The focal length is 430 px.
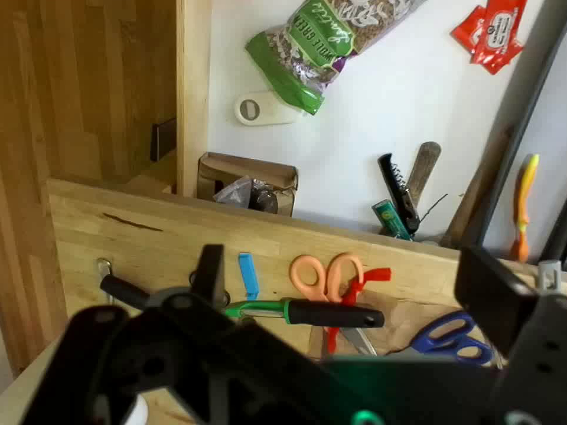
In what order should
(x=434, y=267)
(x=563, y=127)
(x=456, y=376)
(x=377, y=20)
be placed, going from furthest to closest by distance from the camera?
(x=563, y=127), (x=377, y=20), (x=434, y=267), (x=456, y=376)

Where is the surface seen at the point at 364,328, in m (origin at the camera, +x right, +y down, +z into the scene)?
(0.099, 0.143, 0.541)

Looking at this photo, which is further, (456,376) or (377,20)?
(377,20)

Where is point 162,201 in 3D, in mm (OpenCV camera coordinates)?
(-150, -13, 526)

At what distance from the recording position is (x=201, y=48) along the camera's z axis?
1.953ft

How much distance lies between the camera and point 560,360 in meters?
0.090

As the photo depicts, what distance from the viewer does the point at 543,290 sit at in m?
0.470

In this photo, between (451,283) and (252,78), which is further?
(252,78)

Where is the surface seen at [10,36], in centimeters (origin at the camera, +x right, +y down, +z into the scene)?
(-96.8, -62.7, 148.5)

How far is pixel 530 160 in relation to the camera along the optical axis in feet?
1.988

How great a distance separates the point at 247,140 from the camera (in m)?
0.667

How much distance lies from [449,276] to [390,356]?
0.138m

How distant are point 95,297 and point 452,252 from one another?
48.4cm

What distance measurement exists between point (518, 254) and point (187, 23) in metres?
0.578

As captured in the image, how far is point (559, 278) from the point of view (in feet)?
1.520

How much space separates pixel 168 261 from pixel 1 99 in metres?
1.485

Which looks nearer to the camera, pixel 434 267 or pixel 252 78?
pixel 434 267

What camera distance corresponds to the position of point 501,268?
14.0cm

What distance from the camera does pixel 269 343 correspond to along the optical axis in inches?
3.61

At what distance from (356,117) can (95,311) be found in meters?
0.564

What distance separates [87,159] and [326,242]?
140.4cm

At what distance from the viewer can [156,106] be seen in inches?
57.96

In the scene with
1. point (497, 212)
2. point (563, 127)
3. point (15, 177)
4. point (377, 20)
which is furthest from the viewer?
point (15, 177)
